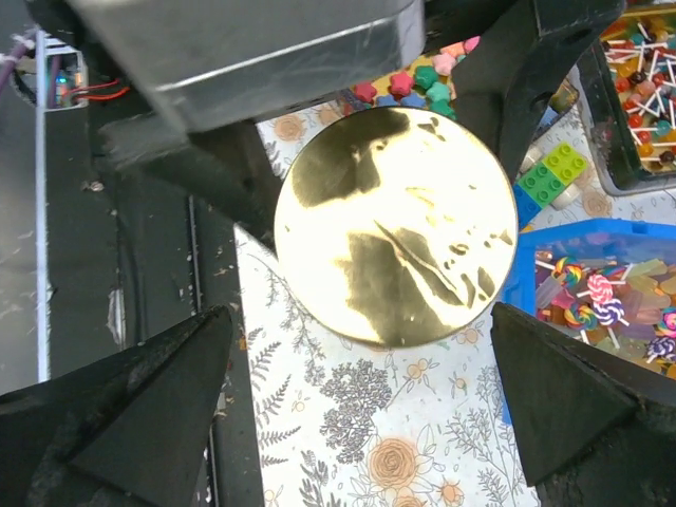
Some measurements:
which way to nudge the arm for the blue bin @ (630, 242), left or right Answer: right
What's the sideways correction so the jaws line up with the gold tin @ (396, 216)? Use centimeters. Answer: 1.2 cm right
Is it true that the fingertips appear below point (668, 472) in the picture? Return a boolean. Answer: false
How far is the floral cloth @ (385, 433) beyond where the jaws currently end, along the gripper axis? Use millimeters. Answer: roughly 52 mm
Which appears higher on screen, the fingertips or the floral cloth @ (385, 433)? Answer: the fingertips
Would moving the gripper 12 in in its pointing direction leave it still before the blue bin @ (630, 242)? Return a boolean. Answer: false
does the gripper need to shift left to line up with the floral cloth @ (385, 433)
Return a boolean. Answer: false
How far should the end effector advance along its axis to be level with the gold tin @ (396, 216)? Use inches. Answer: roughly 1.1 in
